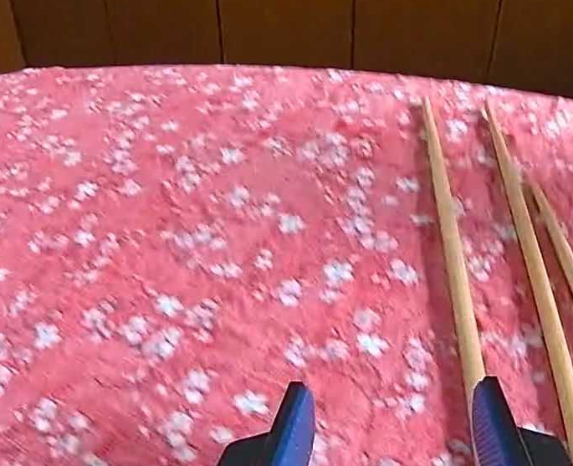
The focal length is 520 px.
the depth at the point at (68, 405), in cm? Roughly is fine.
About 17 centimeters.
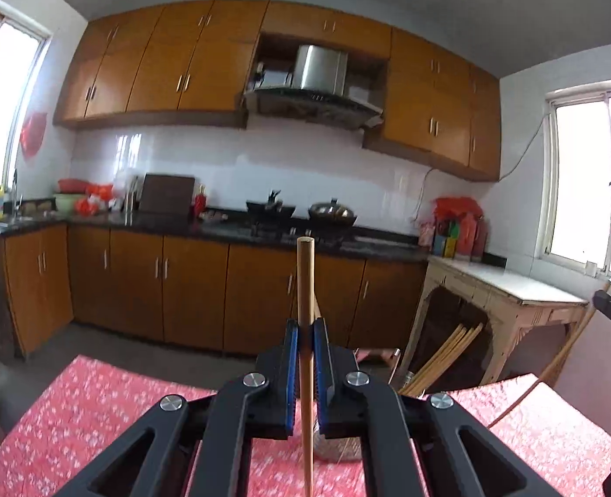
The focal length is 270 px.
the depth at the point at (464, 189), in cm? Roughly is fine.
About 209 centimeters.
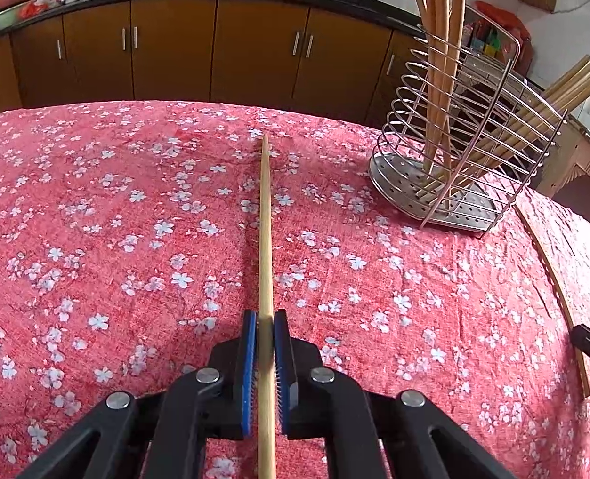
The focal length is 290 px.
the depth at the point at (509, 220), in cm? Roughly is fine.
About 26 centimeters.
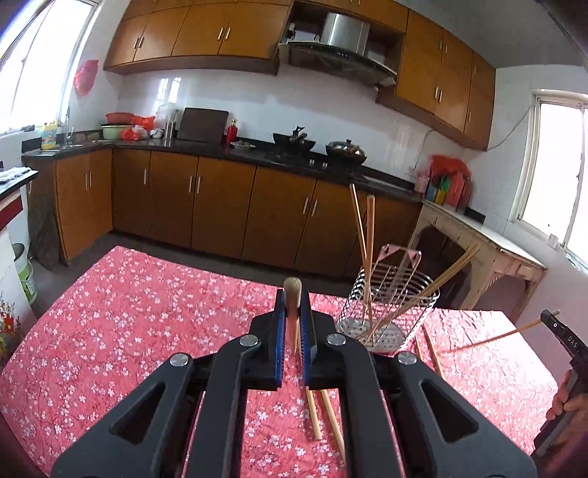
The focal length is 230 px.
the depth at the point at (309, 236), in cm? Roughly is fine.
About 151 centimeters.
